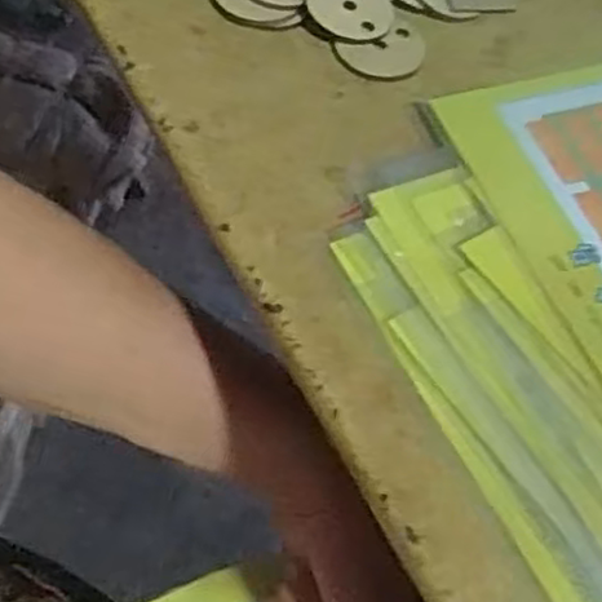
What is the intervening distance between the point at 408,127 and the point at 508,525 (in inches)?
5.57

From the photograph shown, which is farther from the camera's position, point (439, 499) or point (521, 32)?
point (521, 32)

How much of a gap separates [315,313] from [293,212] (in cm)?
3.9

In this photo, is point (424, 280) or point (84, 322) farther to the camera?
point (84, 322)

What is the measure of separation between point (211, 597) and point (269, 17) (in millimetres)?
251

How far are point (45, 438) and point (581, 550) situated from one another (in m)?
0.90

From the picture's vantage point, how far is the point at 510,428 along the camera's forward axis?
247 mm

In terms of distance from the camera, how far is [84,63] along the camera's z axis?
100.2 centimetres

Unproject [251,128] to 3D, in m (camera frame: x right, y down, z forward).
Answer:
(-0.017, -0.060, 0.305)

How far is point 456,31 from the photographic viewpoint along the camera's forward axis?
0.34 m

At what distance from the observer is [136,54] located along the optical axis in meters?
0.32

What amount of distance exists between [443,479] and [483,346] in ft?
0.14

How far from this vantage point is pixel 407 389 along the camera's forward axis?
25.5 centimetres

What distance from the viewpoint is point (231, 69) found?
0.32 meters

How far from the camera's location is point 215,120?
30.6 centimetres

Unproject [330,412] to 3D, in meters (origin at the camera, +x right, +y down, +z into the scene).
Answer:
(0.008, 0.031, 0.251)

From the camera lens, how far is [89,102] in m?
0.98

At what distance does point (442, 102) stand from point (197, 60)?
91 millimetres

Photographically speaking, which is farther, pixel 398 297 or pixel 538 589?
pixel 398 297

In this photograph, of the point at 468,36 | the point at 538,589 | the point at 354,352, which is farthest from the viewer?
the point at 468,36

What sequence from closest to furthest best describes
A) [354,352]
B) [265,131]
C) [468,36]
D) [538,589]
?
[538,589] < [354,352] < [265,131] < [468,36]

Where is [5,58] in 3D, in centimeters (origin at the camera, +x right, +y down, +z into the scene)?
(-34.0, -27.9, 100.6)

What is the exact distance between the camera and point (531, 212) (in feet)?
0.93
